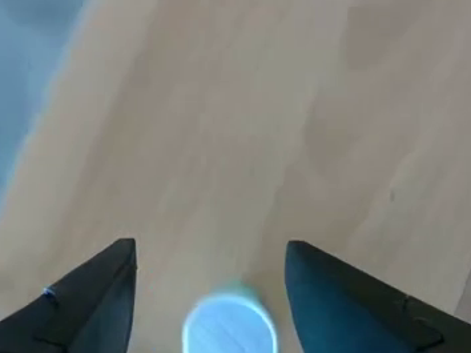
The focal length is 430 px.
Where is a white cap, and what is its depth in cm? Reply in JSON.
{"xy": [228, 328], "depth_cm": 11.9}
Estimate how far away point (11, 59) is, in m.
1.144
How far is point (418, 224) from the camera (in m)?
0.171
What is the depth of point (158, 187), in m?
0.189
